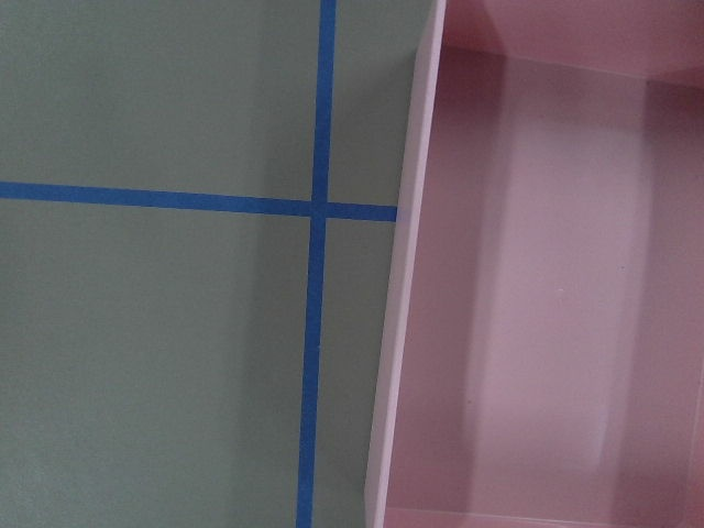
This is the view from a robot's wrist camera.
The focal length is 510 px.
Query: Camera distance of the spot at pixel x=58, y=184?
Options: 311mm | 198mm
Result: 311mm
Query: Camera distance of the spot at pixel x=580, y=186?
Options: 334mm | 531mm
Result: 334mm
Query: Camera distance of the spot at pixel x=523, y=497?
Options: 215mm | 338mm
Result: 338mm
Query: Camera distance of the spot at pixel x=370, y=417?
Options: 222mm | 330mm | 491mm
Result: 330mm
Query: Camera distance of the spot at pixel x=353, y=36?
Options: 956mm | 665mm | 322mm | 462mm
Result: 322mm
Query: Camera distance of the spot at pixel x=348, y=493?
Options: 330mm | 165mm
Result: 330mm
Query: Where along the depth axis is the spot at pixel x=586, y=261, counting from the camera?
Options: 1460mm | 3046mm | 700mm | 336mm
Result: 336mm
